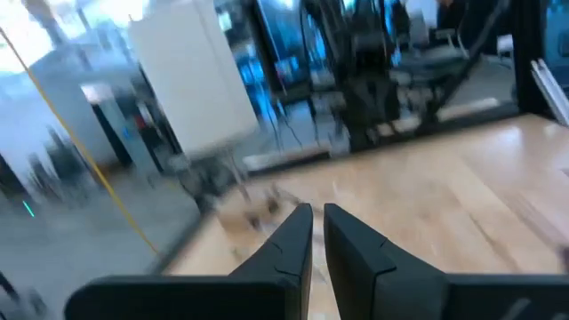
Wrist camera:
Query: Estimate depth: the surface at (124, 252).
A) 2.63 meters
B) 0.61 meters
C) 1.26 meters
Result: A
Query: How far does the surface at (212, 267) lie from the point of view of this shot?
A) 0.27 meters
B) 0.47 meters
Result: B
Query: How much distance separates the camera from the surface at (80, 101)?
A) 2.11 meters
B) 4.13 meters
Result: B
Query: Report the depth value at the surface at (231, 110).
A) 2.35 meters
B) 5.10 meters
C) 1.08 meters
D) 0.50 meters
Result: D
Query: Where along the depth axis is the surface at (68, 71), counting from the camera?
A) 7.04 meters
B) 4.00 meters
C) 12.41 meters
Result: B
